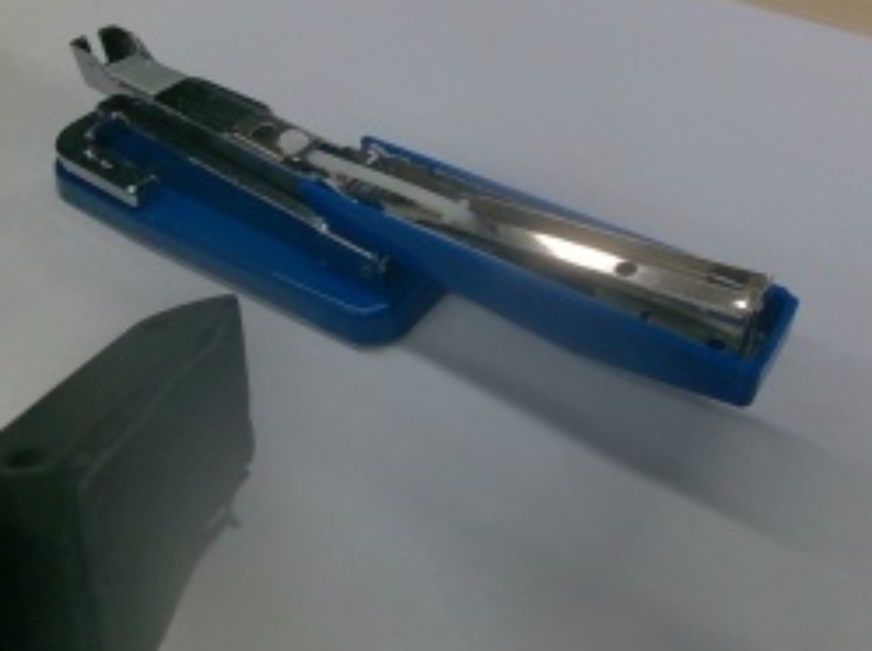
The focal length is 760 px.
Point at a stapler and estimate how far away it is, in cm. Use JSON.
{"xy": [418, 229], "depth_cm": 16.9}
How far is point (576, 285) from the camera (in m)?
0.153
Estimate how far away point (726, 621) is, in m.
0.138
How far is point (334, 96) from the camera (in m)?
0.272
